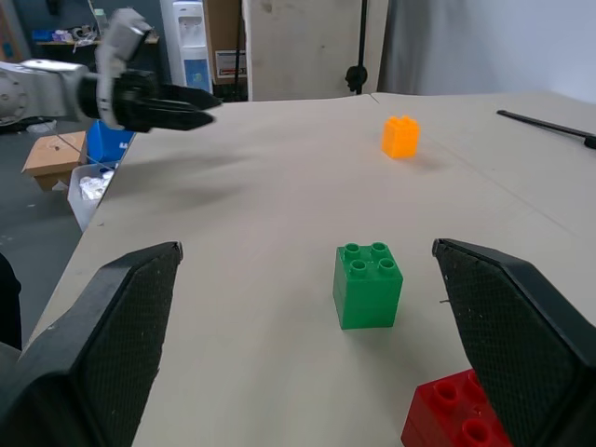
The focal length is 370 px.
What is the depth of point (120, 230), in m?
0.302
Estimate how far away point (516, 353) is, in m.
0.069
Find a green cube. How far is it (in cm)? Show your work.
Pixel: (368, 285)
Endpoints: (366, 246), (369, 328)
Span in the image = sqrt((369 - 366)**2 + (328 - 246)**2) = 82 px
Real span ~ 4.8 cm
Depth = focal length * real span / span in the image = 370 * 4.8 / 82 = 21.7 cm
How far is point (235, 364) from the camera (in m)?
0.193
